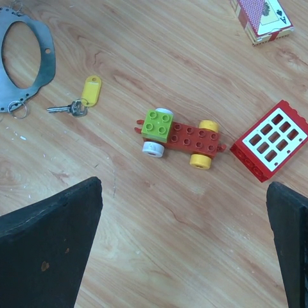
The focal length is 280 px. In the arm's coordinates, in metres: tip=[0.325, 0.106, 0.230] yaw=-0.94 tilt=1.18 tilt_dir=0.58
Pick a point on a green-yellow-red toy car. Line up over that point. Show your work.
Green-yellow-red toy car: pixel (179, 134)
Where the gripper would land: (172, 216)
Gap right in the image ≈ 0.006 m
Gap up in the image ≈ 0.100 m
Image right, in the arm's axes = (cos(yaw), sin(yaw)) = (cos(-0.94), sin(-0.94)) = (0.590, -0.808)
Image up, in the arm's axes = (-sin(yaw), cos(yaw)) = (0.808, 0.590)
Move = gap right × image right + gap up × image up = 0.006 × (0.590, -0.808) + 0.100 × (0.808, 0.590) = (0.084, 0.054) m
Target = tip + move = (0.325, 0.106) + (0.084, 0.054) = (0.409, 0.160) m
Length of the move = √(0.084² + 0.054²) = 0.100 m
Already lined up (within 0.02 m)? 0.100 ≥ 0.02, so no
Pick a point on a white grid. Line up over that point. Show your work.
White grid: pixel (272, 139)
Where the gripper would land: (172, 216)
Gap right in the image ≈ 0.129 m
Gap up in the image ≈ 0.097 m
Image right, in the arm's axes = (cos(yaw), sin(yaw)) = (cos(-0.94), sin(-0.94)) = (0.590, -0.808)
Image up, in the arm's axes = (-sin(yaw), cos(yaw)) = (0.808, 0.590)
Move = gap right × image right + gap up × image up = 0.129 × (0.590, -0.808) + 0.097 × (0.808, 0.590) = (0.154, -0.047) m
Target = tip + move = (0.325, 0.106) + (0.154, -0.047) = (0.479, 0.059) m
Length of the move = √(0.154² + (-0.047)²) = 0.161 m
Already lined up (within 0.02 m)? 0.161 ≥ 0.02, so no
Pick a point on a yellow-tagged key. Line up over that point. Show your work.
Yellow-tagged key: pixel (90, 91)
Where the gripper would land: (172, 216)
Gap right in the image ≈ -0.120 m
Gap up in the image ≈ 0.170 m
Image right, in the arm's axes = (cos(yaw), sin(yaw)) = (cos(-0.94), sin(-0.94)) = (0.590, -0.808)
Image up, in the arm's axes = (-sin(yaw), cos(yaw)) = (0.808, 0.590)
Move = gap right × image right + gap up × image up = -0.120 × (0.590, -0.808) + 0.170 × (0.808, 0.590) = (0.067, 0.197) m
Target = tip + move = (0.325, 0.106) + (0.067, 0.197) = (0.392, 0.303) m
Length of the move = √(0.067² + 0.197²) = 0.208 m
Already lined up (within 0.02 m)? 0.208 ≥ 0.02, so no
